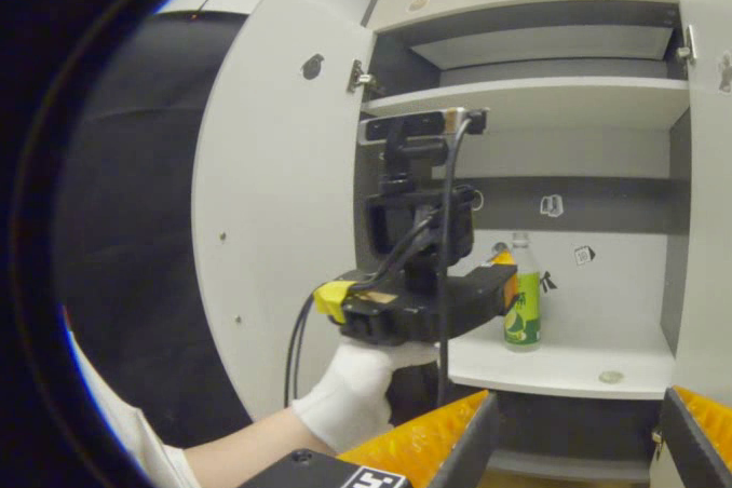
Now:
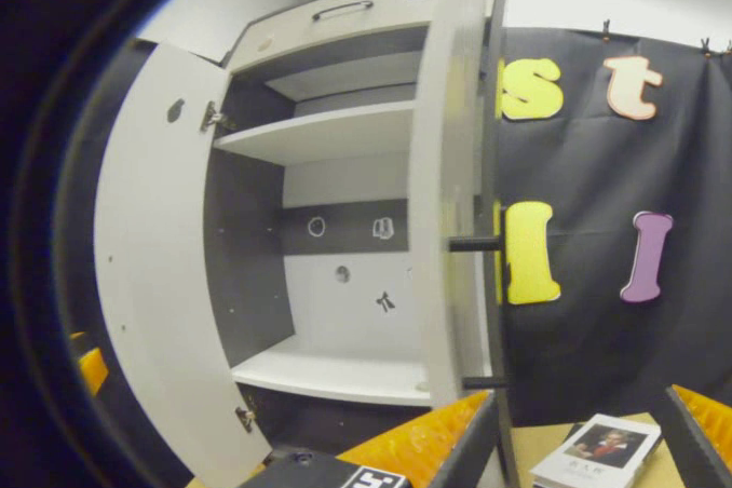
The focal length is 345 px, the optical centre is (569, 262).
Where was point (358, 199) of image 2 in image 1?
[526, 174]
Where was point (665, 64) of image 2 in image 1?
out of view
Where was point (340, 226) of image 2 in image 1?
[504, 201]
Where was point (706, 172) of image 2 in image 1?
out of view
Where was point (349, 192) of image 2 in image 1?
[515, 166]
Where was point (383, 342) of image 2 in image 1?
[541, 323]
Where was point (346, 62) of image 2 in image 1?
[514, 28]
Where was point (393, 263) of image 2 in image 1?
[564, 243]
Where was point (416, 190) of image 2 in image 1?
out of view
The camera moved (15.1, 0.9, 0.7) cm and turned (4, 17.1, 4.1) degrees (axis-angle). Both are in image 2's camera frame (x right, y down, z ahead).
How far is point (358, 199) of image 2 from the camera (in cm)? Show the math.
In image 1: (526, 174)
Lens distortion: too large to triangulate
Estimated depth ≈ 61.9 cm
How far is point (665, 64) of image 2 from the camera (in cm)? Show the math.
In image 1: out of view, so can't triangulate
Estimated depth ≈ 93.8 cm
